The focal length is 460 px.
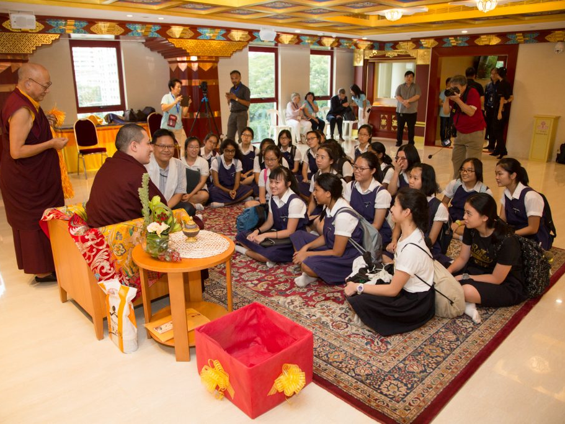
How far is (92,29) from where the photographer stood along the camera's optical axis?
24.2ft

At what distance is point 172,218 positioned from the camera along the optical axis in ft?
8.74

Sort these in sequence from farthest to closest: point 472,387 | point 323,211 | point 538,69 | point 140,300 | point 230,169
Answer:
point 538,69, point 230,169, point 323,211, point 140,300, point 472,387

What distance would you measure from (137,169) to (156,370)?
4.07ft

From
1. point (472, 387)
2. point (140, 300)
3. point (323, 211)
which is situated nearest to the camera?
point (472, 387)

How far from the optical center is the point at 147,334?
295 centimetres

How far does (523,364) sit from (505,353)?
0.12 m

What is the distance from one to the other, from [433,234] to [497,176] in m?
0.75

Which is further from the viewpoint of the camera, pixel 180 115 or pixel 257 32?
pixel 257 32

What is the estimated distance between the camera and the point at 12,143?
332 centimetres

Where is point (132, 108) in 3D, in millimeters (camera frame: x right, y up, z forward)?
(-3074, 2121, 9265)

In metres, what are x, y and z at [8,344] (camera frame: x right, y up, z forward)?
(-1.74, -0.84, 2.85)

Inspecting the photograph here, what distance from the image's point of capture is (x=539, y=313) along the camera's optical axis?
10.6 feet

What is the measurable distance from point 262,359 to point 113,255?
1.13 meters

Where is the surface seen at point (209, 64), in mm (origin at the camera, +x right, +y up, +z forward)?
(-1462, 2957, 9144)

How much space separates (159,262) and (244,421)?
96 centimetres

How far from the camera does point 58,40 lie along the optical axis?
315 inches

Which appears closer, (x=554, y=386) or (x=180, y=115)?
(x=554, y=386)

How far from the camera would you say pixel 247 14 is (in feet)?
25.0

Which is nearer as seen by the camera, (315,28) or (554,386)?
(554,386)

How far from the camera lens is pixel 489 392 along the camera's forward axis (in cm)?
242

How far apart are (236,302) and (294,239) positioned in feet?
2.52

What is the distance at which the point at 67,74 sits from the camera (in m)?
8.22
